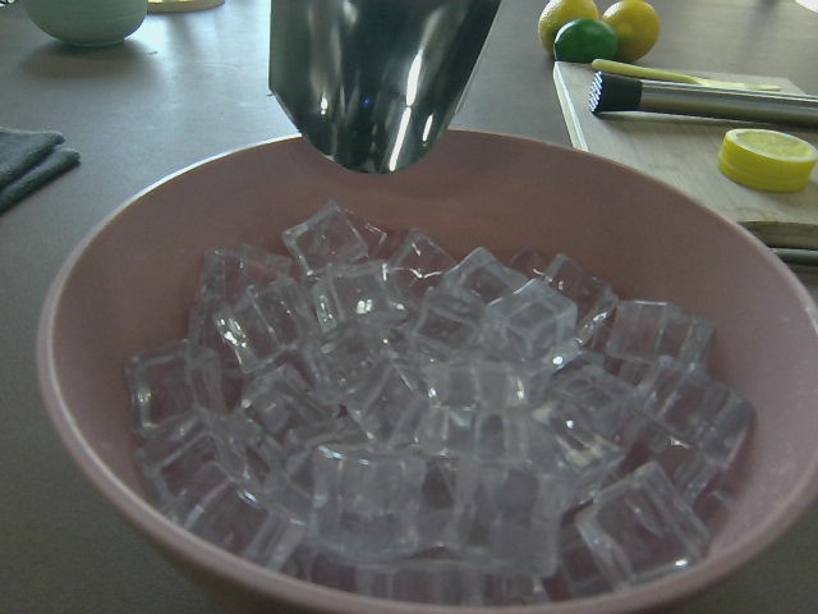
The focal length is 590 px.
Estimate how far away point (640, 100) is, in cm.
48.3
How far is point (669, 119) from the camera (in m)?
0.49
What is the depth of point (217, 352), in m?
0.20
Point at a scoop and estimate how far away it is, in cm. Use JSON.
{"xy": [371, 76], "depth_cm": 20.9}
